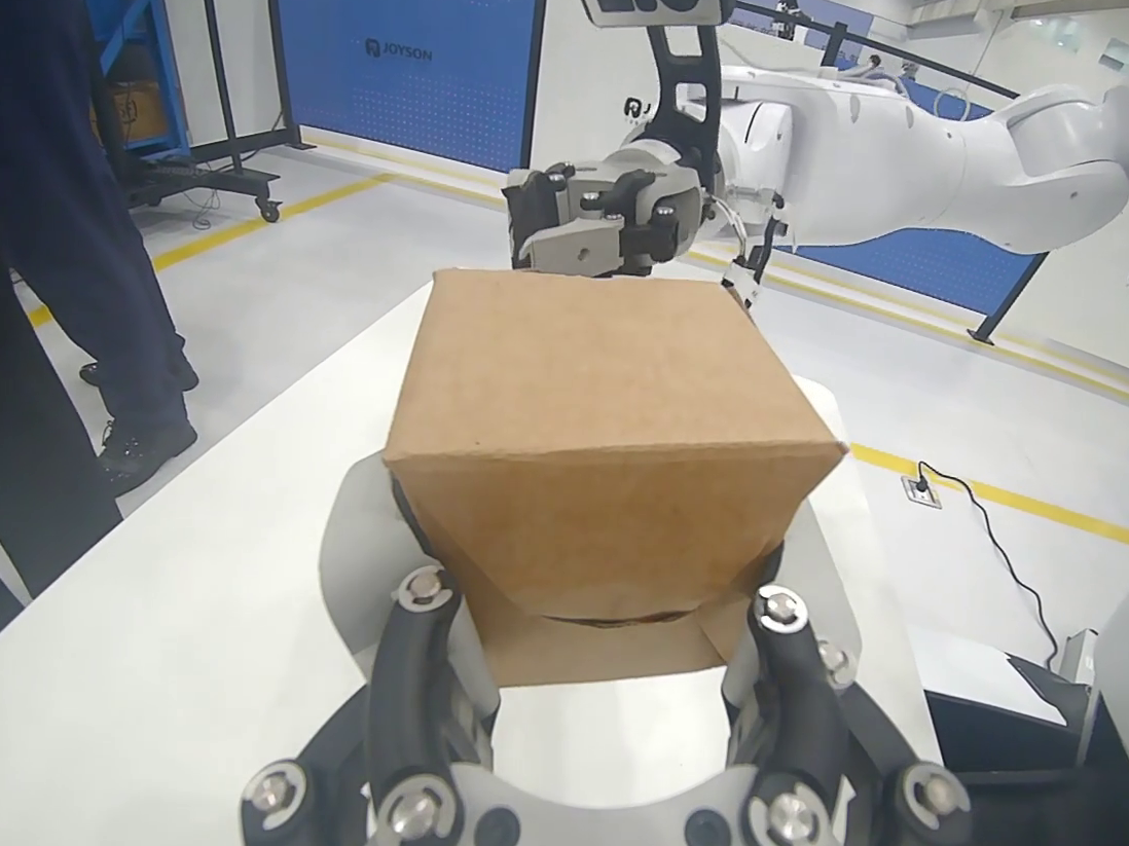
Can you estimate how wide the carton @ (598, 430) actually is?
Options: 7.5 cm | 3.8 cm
7.5 cm
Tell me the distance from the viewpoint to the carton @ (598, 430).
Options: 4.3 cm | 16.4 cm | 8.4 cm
8.4 cm
